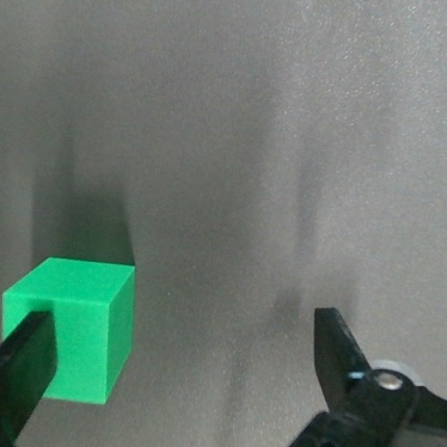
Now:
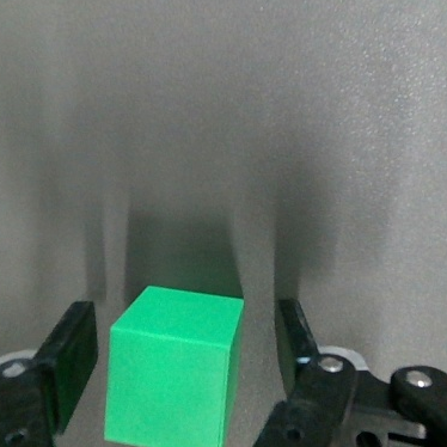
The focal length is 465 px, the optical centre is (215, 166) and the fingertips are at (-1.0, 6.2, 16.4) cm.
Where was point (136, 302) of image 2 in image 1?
[33, 271]
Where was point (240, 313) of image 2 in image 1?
[130, 277]
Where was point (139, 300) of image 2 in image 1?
[36, 269]
